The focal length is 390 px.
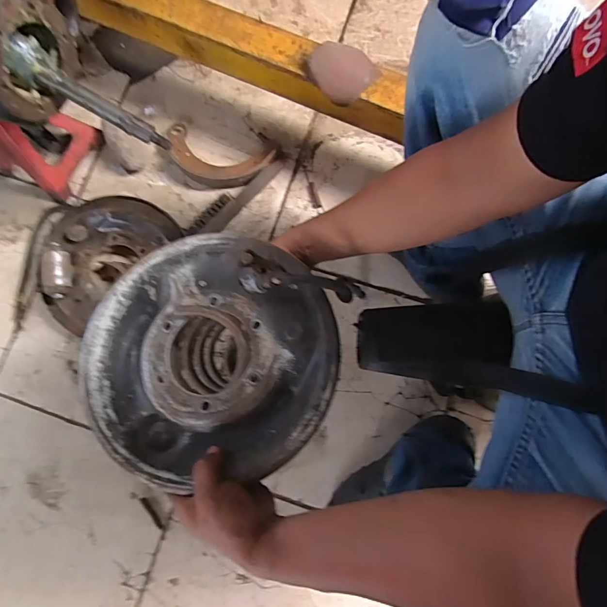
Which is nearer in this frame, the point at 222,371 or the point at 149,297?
the point at 149,297

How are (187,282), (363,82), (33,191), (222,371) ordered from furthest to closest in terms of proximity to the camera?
(33,191)
(222,371)
(363,82)
(187,282)

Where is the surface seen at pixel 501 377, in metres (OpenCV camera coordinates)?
(0.213, 0.080, 0.414)

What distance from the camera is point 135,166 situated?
77.9 cm

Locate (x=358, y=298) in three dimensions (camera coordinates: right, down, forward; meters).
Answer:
(0.102, -0.009, 0.716)

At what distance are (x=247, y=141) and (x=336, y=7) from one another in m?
0.37

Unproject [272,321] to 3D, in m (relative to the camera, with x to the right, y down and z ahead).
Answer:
(-0.034, 0.020, 0.424)

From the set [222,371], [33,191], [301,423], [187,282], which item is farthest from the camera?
[33,191]

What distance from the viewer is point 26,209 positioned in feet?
2.56

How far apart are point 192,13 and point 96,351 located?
0.60m

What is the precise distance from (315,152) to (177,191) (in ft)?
0.96

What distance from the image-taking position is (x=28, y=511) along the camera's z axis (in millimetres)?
669

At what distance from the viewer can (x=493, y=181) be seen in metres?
0.33

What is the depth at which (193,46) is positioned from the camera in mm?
678

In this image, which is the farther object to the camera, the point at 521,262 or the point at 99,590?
the point at 99,590

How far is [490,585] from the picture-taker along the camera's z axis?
0.25m

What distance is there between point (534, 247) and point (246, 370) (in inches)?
12.54

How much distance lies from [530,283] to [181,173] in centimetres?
67.0

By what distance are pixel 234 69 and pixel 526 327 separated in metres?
0.62

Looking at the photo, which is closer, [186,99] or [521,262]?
[521,262]

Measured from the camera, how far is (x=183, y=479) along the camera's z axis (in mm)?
370

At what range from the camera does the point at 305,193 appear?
0.77 m

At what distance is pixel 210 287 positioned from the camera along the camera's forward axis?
0.45m
